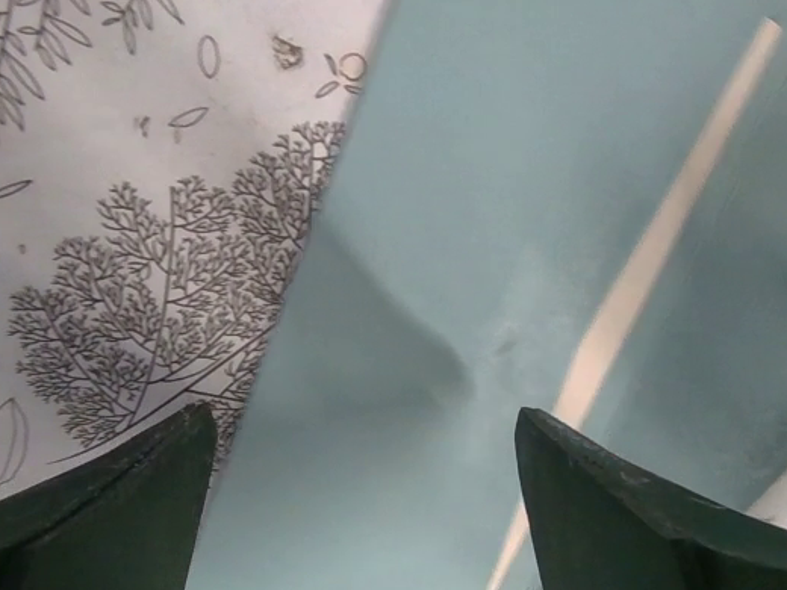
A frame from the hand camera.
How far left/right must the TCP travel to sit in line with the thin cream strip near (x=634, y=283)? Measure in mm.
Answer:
right by 76
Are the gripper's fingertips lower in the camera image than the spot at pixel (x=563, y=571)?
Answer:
no
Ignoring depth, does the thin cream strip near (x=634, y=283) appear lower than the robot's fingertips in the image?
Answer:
no
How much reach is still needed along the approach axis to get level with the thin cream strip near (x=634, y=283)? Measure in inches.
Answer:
1.8
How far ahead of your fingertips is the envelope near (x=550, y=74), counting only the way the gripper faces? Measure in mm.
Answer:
63
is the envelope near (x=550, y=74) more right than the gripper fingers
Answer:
yes
